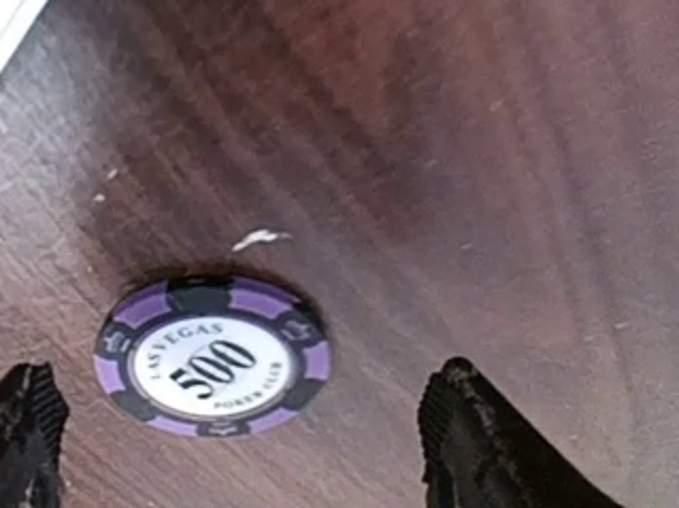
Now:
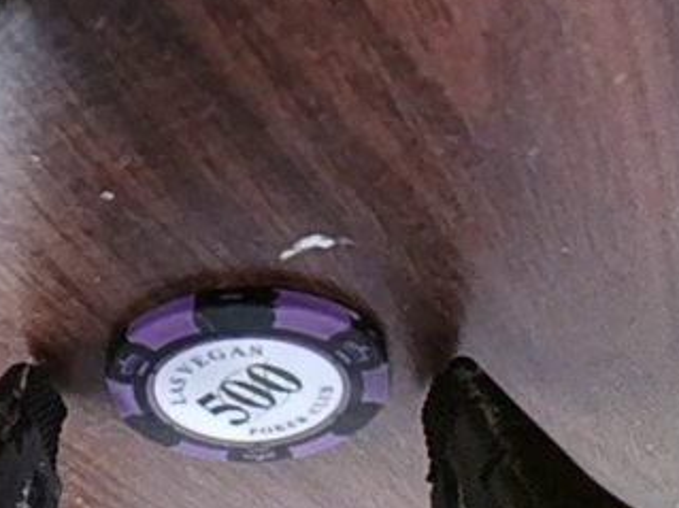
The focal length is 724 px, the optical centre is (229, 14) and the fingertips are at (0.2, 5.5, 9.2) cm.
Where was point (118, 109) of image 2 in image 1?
[108, 128]
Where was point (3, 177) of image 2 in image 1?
[18, 183]
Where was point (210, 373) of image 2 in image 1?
[180, 349]
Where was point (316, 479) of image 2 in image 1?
[273, 458]
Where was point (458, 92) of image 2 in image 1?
[366, 116]
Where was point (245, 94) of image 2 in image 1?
[204, 117]
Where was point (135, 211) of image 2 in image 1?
[120, 210]
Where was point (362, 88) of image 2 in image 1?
[292, 112]
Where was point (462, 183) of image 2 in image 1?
[375, 189]
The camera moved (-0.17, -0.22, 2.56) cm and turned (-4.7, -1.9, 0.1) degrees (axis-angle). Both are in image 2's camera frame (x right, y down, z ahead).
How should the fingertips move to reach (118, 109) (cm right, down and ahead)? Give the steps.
Same point in image 1: (108, 128)
Lens distortion: small
Without the rotation = (108, 128) rotated by (4.7, 1.9, -0.1) degrees = (134, 68)
Disparity in y = 68 - 109 = -41 px
Pixels from centre = 68 - 14 = 54 px
Depth = (focal length × move down - pixels from centre × move ahead) / disparity = (724 × (-0.22) - 54 × 2.56) / (-41) = (-159.28 - 138.24) / (-41) = -297.52 / (-41) = 7.3 cm
Right of the camera = (x - centre x) × depth / focal length = (118 - 229) × 7.3 / 724 = -1.1 cm
Down from the camera = (y - centre y) × depth / focal length = (109 - 14) × 7.3 / 724 = 1.0 cm
From the fingertips = (right, down, depth) - fingertips = (-1.1, 1.0, 7.3) - (0.2, 5.5, 9.2) = (-1.3, -4.5, -1.9) cm
Would closing now pinch that exact spot? no
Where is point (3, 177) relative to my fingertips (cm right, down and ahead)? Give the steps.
Same point in image 1: (18, 183)
Lens distortion: large, but it has little effect on this depth
Without the rotation = (18, 183) rotated by (4.7, 1.9, -0.1) degrees = (47, 121)
Disparity in y = 121 - 177 = -56 px
Pixels from centre = 121 - 14 = 107 px
Depth = (focal length × move down - pixels from centre × move ahead) / disparity = (724 × (-0.22) - 107 × 2.56) / (-56) = (-159.28 - 273.92) / (-56) = -433.2 / (-56) = 7.7 cm
Right of the camera = (x - centre x) × depth / focal length = (3 - 229) × 7.7 / 724 = -2.4 cm
Down from the camera = (y - centre y) × depth / focal length = (177 - 14) × 7.7 / 724 = 1.7 cm
From the fingertips = (right, down, depth) - fingertips = (-2.4, 1.7, 7.7) - (0.2, 5.5, 9.2) = (-2.6, -3.8, -1.5) cm
Would closing now pinch that exact spot? no
